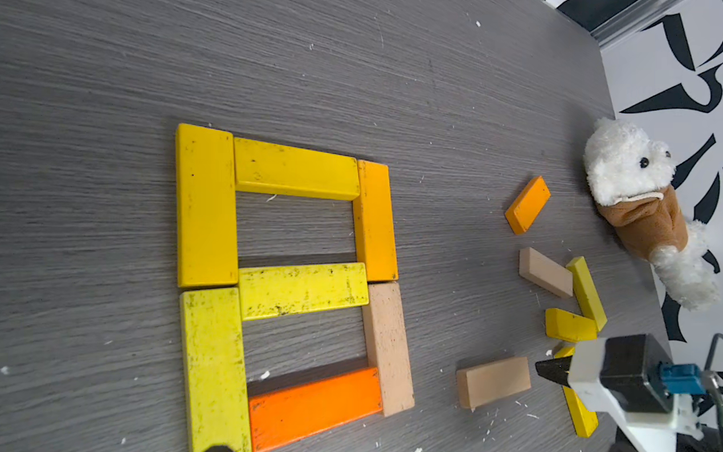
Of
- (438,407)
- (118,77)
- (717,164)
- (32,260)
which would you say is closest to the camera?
(32,260)

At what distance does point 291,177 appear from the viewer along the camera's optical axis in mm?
274

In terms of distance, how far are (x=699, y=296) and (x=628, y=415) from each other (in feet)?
1.630

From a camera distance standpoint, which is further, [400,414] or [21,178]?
[400,414]

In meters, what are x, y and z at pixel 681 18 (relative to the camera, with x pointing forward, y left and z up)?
(0.669, -0.599, 0.364)

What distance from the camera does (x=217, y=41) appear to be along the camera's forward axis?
0.290 meters

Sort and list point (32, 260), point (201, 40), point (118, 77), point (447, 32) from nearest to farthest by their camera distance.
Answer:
point (32, 260) < point (118, 77) < point (201, 40) < point (447, 32)

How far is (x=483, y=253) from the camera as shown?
0.387 meters

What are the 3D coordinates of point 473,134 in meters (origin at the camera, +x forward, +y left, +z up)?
(0.429, -0.130, 0.096)

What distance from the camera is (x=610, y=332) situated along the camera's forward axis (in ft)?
1.627

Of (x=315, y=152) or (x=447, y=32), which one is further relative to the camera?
(x=447, y=32)

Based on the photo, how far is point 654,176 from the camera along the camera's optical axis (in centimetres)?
49.1

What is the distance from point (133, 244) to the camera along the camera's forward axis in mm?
228

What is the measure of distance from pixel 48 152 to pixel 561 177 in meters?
0.539

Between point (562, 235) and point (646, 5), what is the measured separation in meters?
0.533

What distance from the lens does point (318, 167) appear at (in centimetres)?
28.8

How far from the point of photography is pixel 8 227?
20.4 centimetres

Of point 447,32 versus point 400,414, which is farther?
point 447,32

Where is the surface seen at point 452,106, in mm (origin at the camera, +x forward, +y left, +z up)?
(420, -103, 122)

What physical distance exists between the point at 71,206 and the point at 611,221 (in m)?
0.615

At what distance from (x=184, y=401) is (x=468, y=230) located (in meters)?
0.279

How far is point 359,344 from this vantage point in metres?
0.284

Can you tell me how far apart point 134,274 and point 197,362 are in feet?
0.187
